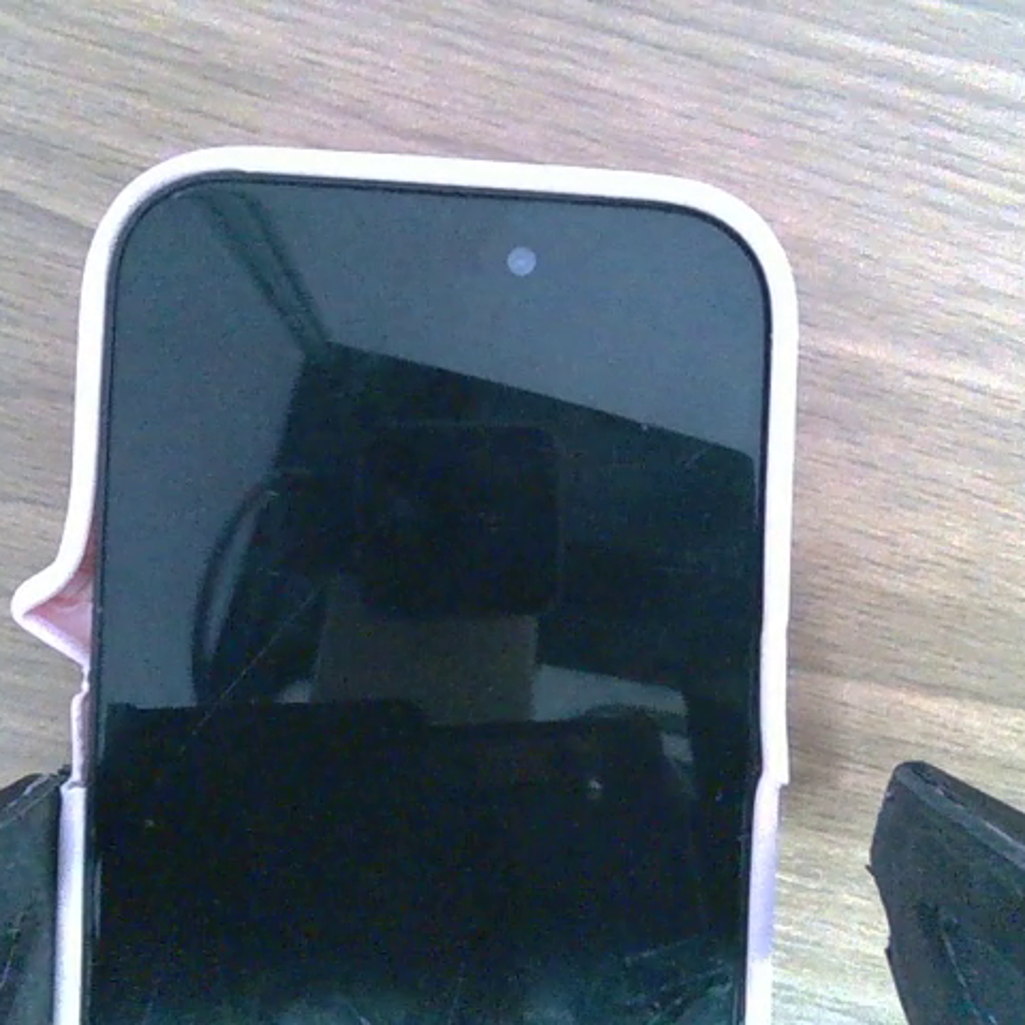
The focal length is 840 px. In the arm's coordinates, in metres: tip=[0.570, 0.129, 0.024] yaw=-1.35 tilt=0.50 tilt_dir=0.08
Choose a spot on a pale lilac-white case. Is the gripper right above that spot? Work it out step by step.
Pale lilac-white case: at (52, 603)
Spot straight below the gripper: (479, 821)
Error right in the image ≈ -0.049 m
Error up in the image ≈ 0.025 m
Image right, in the arm's axes = (cos(yaw), sin(yaw)) = (cos(-1.35), sin(-1.35)) = (0.219, -0.976)
Image up, in the arm's axes = (-sin(yaw), cos(yaw)) = (0.976, 0.219)
Move = error right × image right + error up × image up = -0.049 × (0.219, -0.976) + 0.025 × (0.976, 0.219) = (0.014, 0.053) m
Target = tip + move = (0.570, 0.129) + (0.014, 0.053) = (0.584, 0.182) m
Length of the move = √(0.014² + 0.053²) = 0.055 m
Lined up (within 0.02 m)? 0.055 ≥ 0.02, so no
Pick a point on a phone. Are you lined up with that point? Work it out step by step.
Phone: at (417, 581)
Spot straight below the gripper: (479, 821)
Error right in the image ≈ -0.007 m
Error up in the image ≈ 0.027 m
Image right, in the arm's axes = (cos(yaw), sin(yaw)) = (cos(-1.35), sin(-1.35)) = (0.219, -0.976)
Image up, in the arm's axes = (-sin(yaw), cos(yaw)) = (0.976, 0.219)
Move = error right × image right + error up × image up = -0.007 × (0.219, -0.976) + 0.027 × (0.976, 0.219) = (0.025, 0.013) m
Target = tip + move = (0.570, 0.129) + (0.025, 0.013) = (0.595, 0.142) m
Length of the move = √(0.025² + 0.013²) = 0.028 m
Lined up (within 0.02 m)? 0.028 ≥ 0.02, so no
